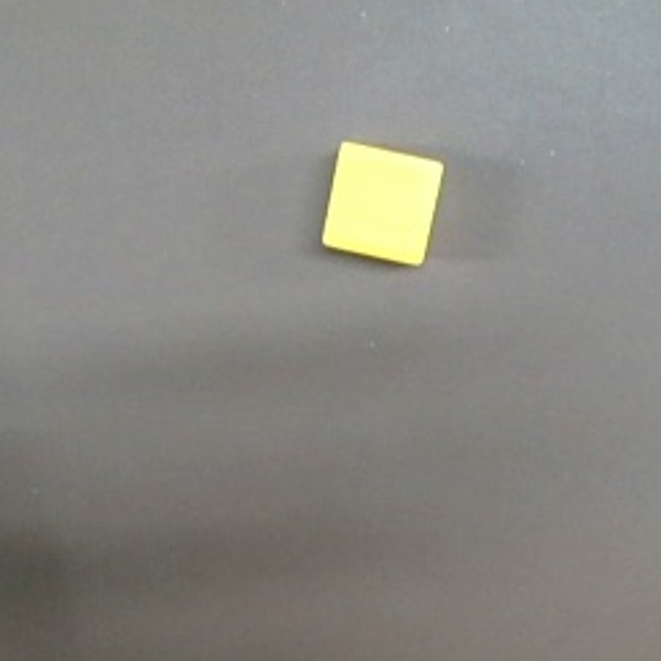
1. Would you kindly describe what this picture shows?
A single yellow square block lies on a plain, brownish-grey surface with soft shadows and a few tiny specks.
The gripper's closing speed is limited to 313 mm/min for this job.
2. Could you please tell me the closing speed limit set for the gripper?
313 mm/min
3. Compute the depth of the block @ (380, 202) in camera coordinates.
49.9 cm
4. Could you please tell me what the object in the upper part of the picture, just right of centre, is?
It looks like a small square block with slightly rounded corners.
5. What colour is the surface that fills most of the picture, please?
Brownish grey
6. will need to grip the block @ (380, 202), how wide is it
5.3 cm
